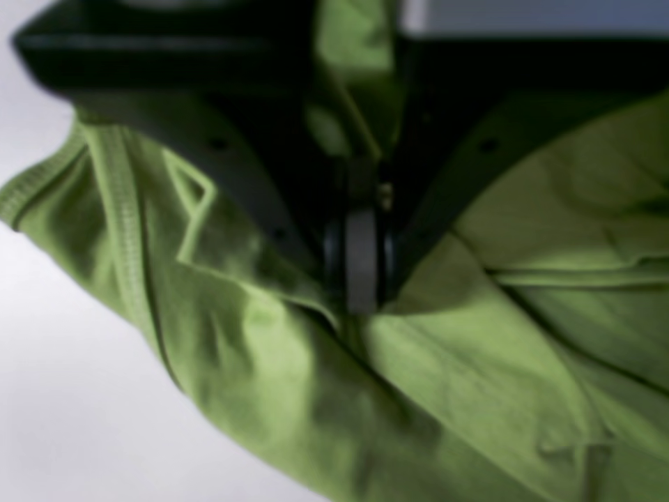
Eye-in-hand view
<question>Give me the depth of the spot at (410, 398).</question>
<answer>approx. 0.117 m</answer>
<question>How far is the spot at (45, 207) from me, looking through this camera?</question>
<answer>approx. 0.111 m</answer>
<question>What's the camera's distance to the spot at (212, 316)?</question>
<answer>approx. 0.115 m</answer>
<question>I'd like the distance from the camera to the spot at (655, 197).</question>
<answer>approx. 0.123 m</answer>
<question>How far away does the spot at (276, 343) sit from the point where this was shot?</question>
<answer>approx. 0.112 m</answer>
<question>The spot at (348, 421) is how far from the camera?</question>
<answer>approx. 0.110 m</answer>
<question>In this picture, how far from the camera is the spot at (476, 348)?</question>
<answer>approx. 0.115 m</answer>
